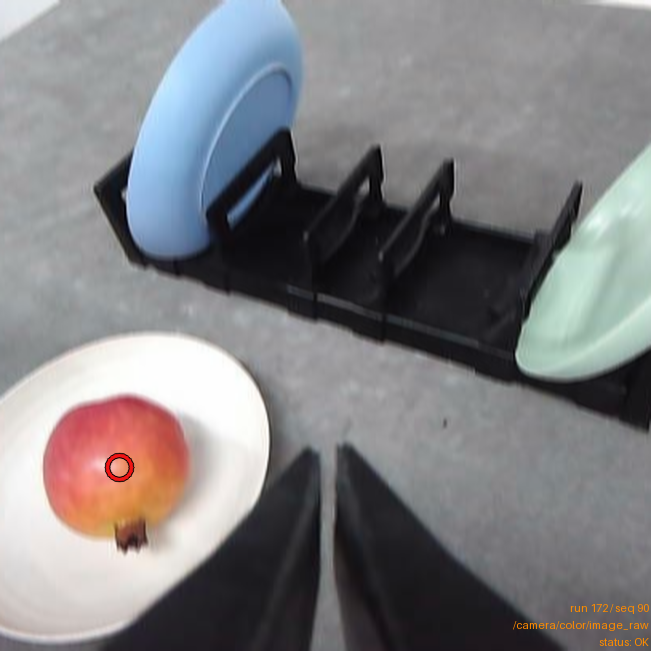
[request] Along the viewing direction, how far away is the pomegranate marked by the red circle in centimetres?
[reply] approx. 38.2 cm
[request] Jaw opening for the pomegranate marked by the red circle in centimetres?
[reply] approx. 7.9 cm
